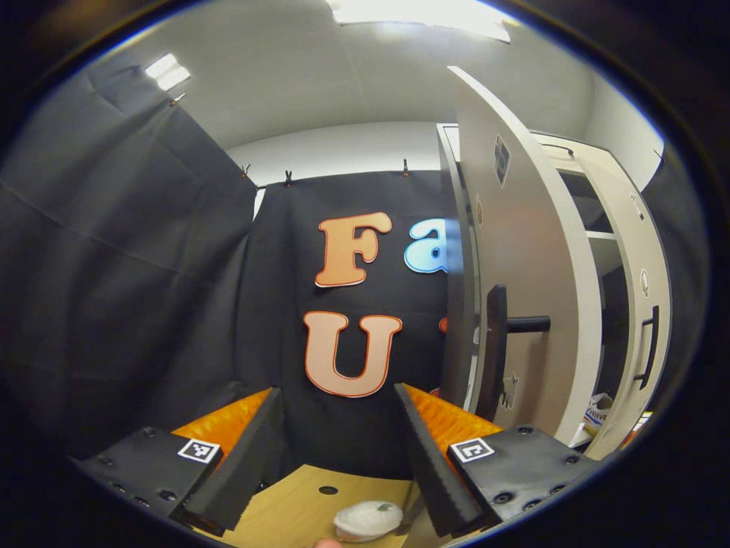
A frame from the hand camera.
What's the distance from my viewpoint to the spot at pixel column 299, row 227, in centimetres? 97.3cm.
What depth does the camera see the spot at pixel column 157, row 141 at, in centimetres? 40.3cm.
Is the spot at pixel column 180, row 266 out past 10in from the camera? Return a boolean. True
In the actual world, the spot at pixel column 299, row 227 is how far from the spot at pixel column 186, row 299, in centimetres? 56.2cm.
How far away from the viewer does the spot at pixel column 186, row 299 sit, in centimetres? 58.4cm.
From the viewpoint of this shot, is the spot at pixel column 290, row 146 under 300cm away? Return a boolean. True
